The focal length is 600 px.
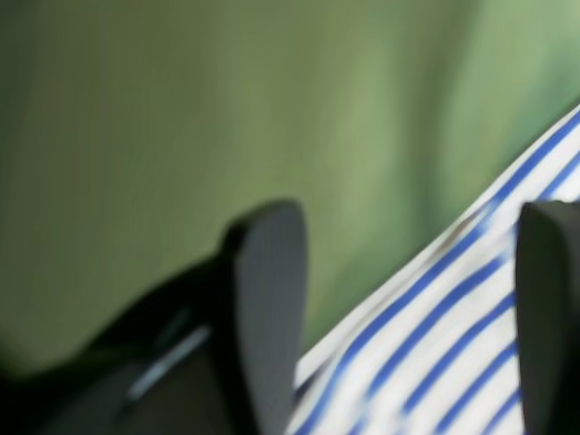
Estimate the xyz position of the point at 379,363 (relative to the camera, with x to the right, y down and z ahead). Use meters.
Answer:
(0.039, 0.062, 0.252)

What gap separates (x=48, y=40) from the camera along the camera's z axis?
26.3cm

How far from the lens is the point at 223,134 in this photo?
265 millimetres

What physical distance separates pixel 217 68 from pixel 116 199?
0.223 ft

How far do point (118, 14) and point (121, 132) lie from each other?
0.158 ft

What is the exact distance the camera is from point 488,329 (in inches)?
10.29

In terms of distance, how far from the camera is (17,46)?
10.28 inches

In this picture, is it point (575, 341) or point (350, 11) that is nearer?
point (575, 341)

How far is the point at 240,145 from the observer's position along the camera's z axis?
0.871ft

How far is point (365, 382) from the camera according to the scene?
25.0 centimetres

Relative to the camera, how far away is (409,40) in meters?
0.284

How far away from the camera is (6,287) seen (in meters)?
0.245

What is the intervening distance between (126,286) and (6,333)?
43 mm

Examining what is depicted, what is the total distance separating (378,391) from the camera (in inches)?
9.84

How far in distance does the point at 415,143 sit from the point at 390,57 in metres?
0.041

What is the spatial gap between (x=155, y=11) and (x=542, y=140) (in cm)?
18.1

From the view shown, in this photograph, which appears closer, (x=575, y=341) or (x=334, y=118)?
(x=575, y=341)

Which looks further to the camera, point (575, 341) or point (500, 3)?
point (500, 3)

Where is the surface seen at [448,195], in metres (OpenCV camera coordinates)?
(0.074, -0.010, 0.275)

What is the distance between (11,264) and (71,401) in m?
0.194

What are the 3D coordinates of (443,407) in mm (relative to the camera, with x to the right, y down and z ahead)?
(67, 84, 254)
